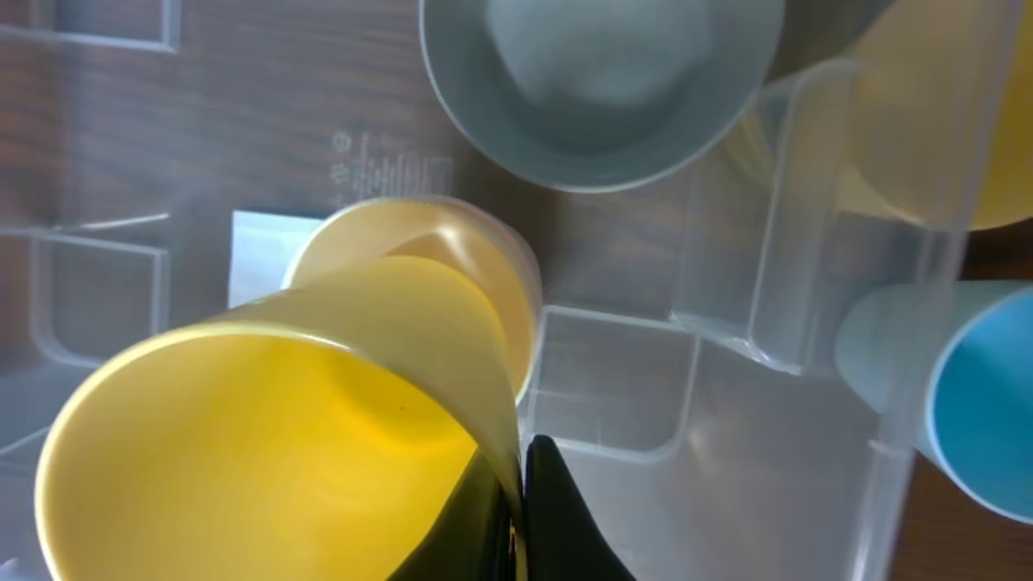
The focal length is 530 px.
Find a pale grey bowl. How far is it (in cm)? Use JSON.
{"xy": [593, 89], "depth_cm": 22.3}
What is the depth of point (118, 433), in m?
0.10
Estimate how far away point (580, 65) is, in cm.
22.1
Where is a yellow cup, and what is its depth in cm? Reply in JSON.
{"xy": [260, 449], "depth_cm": 12.7}
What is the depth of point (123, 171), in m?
0.28
